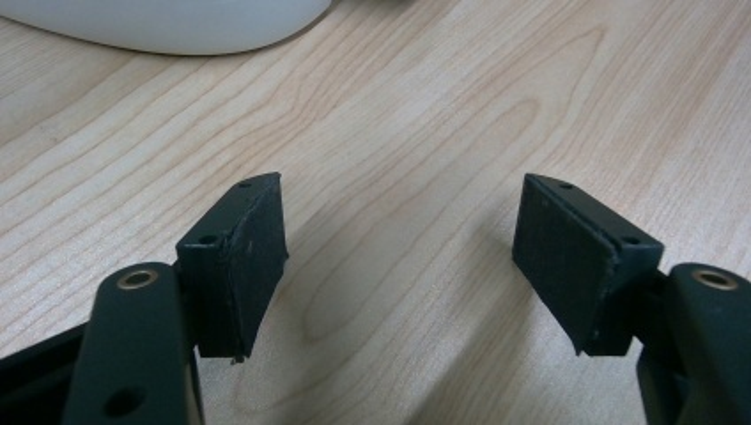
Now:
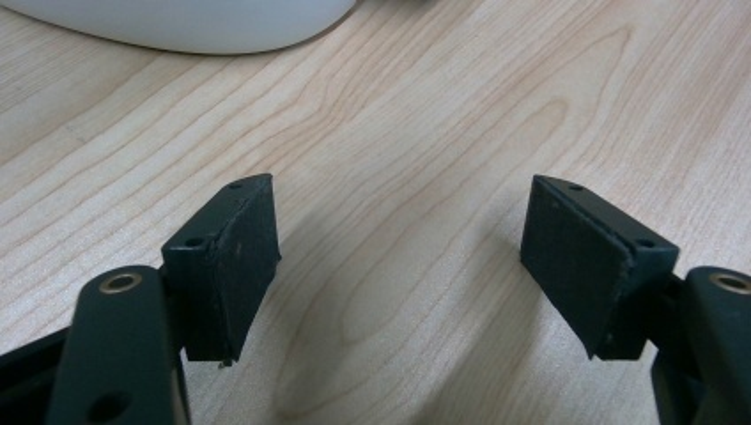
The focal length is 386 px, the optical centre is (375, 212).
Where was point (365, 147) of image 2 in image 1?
[336, 147]
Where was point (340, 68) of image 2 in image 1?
[314, 68]
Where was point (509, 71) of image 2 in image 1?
[481, 71]
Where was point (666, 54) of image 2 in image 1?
[639, 53]
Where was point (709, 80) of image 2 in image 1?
[680, 80]
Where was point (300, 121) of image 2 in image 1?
[272, 121]
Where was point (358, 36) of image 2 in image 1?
[333, 36]
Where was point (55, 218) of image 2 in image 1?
[25, 217]
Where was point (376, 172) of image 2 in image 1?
[345, 171]
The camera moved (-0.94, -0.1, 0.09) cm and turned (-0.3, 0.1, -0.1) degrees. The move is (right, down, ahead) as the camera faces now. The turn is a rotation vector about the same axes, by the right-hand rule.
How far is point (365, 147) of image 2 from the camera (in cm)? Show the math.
Match in image 1: (336, 147)
Lens distortion: small
Corrected for the turn = (336, 147) rotated by (0.3, -0.1, 0.1) degrees = (335, 145)
Disparity in x = 335 - 365 = -30 px
Pixels from centre = 335 - 375 = -40 px
Depth = (focal length * move right - pixels from centre * move ahead) / disparity = (386 * (-0.94) - (-40) * 0.09) / (-30) = (-362.84 - (-3.6)) / (-30) = -359.24 / (-30) = 12.0 cm
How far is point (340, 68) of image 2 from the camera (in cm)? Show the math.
Match in image 1: (314, 68)
Lens distortion: small
Corrected for the turn = (314, 68) rotated by (0.3, -0.1, 0.1) degrees = (313, 66)
Disparity in x = 313 - 340 = -27 px
Pixels from centre = 313 - 375 = -62 px
Depth = (focal length * move right - pixels from centre * move ahead) / disparity = (386 * (-0.94) - (-62) * 0.09) / (-27) = (-362.84 - (-5.58)) / (-27) = -357.26 / (-27) = 13.2 cm
